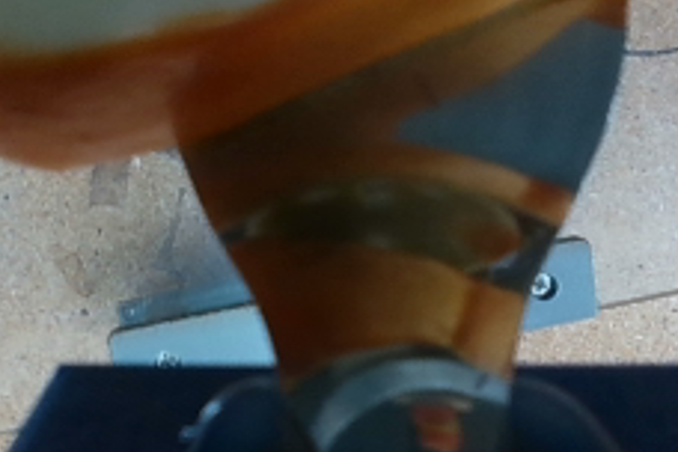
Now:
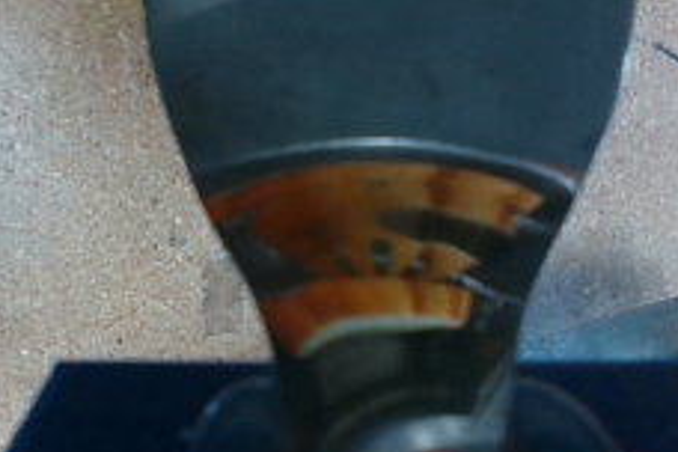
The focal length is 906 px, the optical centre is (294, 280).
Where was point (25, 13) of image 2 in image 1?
out of view
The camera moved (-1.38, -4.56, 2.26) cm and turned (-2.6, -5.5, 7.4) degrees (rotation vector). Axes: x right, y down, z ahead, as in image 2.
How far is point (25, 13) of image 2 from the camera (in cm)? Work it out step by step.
Match in image 1: out of view, so can't triangulate
Estimated depth ≈ 23.1 cm
